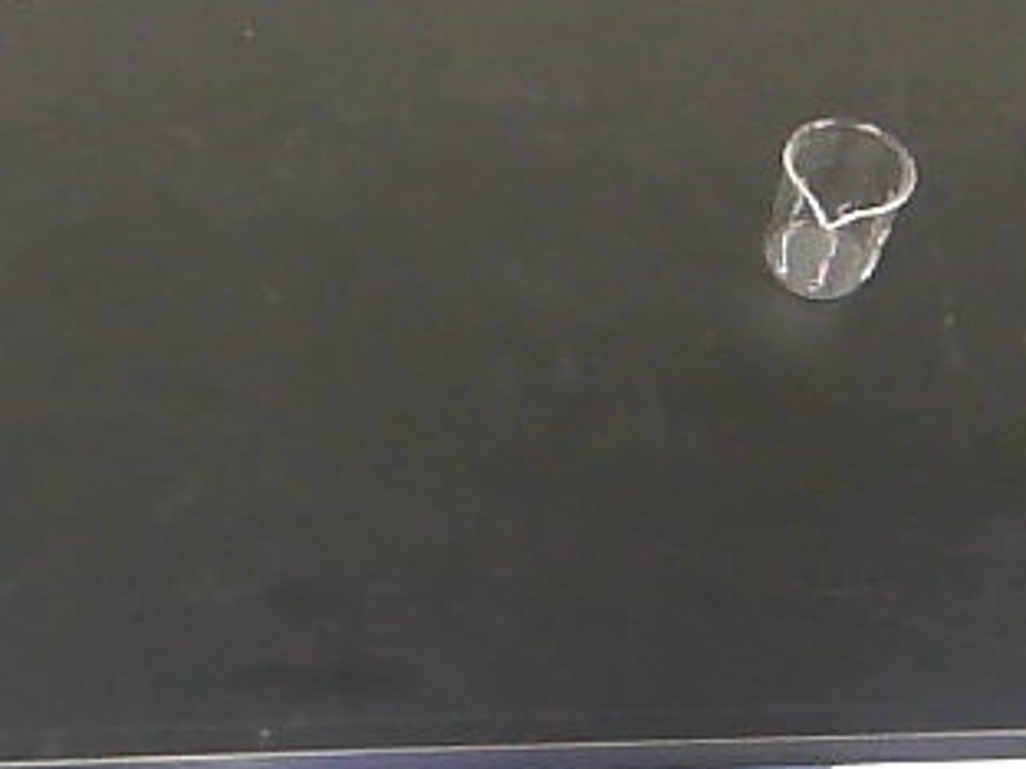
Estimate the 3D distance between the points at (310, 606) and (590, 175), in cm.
22.7
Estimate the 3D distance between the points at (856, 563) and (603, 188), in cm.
18.9
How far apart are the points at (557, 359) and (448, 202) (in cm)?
9.1
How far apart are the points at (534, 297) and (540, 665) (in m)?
0.16
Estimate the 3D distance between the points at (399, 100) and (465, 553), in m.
0.23
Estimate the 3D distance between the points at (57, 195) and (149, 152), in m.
0.04
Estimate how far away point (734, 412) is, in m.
0.61
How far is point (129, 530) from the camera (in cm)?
57.4
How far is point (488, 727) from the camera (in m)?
0.53
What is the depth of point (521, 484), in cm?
58.7
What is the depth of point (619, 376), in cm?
61.7
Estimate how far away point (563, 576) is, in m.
0.56
